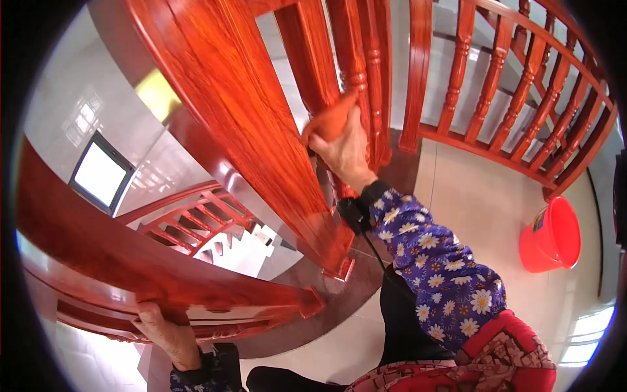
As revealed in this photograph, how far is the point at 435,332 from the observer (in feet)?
0.599

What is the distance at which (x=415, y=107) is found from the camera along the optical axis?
2.302 ft

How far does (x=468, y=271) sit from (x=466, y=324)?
0.085 meters

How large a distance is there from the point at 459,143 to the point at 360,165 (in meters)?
0.733

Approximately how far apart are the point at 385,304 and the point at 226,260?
1.759 meters

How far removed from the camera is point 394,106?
1000 mm

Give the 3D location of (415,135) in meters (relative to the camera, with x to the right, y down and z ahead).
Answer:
(0.430, -0.304, 0.845)

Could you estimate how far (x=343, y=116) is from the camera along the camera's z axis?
27.5 centimetres

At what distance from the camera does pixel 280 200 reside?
7.25 inches

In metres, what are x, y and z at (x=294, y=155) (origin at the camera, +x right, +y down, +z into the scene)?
(-0.028, -0.042, 0.187)

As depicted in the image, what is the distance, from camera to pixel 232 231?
6.889ft

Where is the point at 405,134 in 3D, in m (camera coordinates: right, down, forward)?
(0.383, -0.310, 0.860)

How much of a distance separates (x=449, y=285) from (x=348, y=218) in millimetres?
188

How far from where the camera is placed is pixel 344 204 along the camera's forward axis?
0.325 m

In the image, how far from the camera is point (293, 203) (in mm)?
211

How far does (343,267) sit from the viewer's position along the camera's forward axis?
2.287ft

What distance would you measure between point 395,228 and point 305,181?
14.6cm

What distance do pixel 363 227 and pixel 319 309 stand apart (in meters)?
0.488

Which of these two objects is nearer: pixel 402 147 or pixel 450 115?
pixel 450 115
